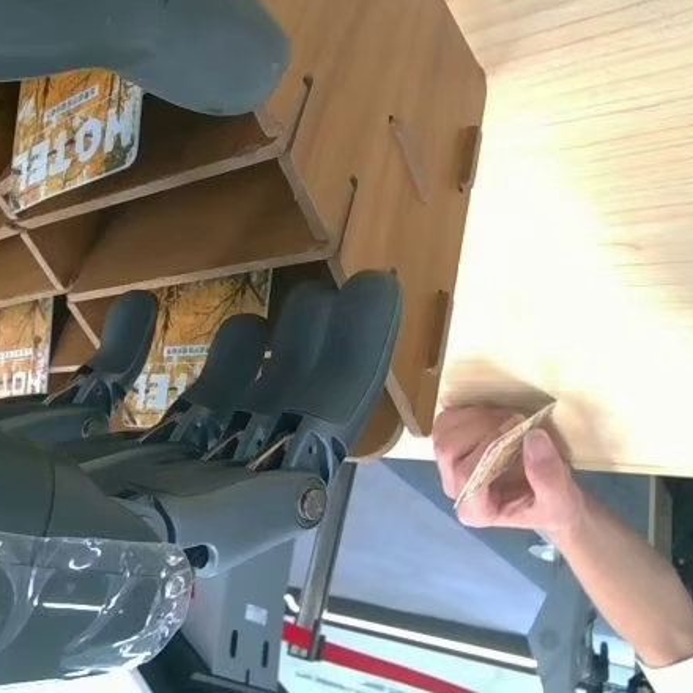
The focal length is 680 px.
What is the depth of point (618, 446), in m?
0.469
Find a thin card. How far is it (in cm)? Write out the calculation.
Pixel: (503, 449)
Endpoints: (455, 500), (553, 402)
Size in pixels = √((553 − 455)² + (500 − 402)²) = 139 px
Physical size ≈ 9.0 cm
Depth = focal length × physical size / size in pixels = 680 × 9.0 / 139 = 44.0 cm
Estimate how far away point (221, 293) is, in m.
0.193
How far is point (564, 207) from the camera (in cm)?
28.5
